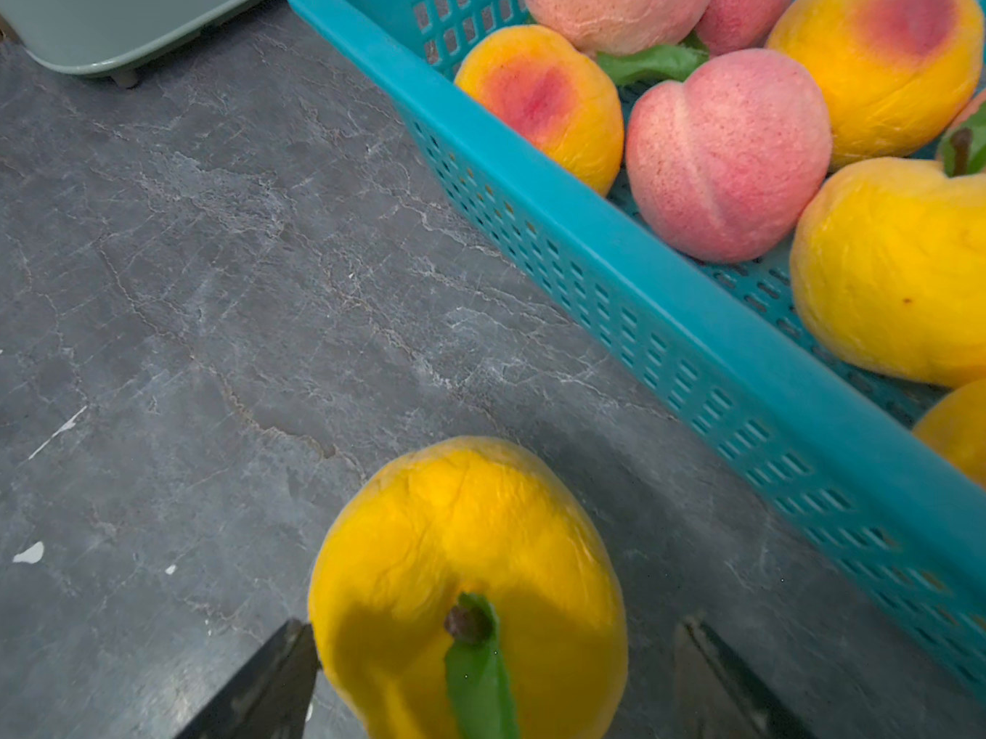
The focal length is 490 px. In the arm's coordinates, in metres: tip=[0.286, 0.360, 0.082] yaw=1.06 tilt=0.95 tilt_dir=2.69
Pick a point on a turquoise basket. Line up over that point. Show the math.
Turquoise basket: at (640, 304)
Going straight down, the gripper lands at: (499, 593)
Gap right in the picture ≈ 0.029 m
Gap up in the picture ≈ 0.045 m
Picture right, in the arm's axes = (cos(yaw), sin(yaw)) = (cos(1.06), sin(1.06)) = (0.489, 0.872)
Picture up, in the arm's axes = (-sin(yaw), cos(yaw)) = (-0.872, 0.489)
Move = gap right · picture right + gap up · picture up = 0.029 · (0.489, 0.872) + 0.045 · (-0.872, 0.489) = (-0.025, 0.047) m
New position = tip + move = (0.286, 0.360) + (-0.025, 0.047) = (0.261, 0.407) m
Distance to move = √((-0.025)² + 0.047²) = 0.053 m
Already lined up (within 0.02 m)? 0.053 ≥ 0.02, so no
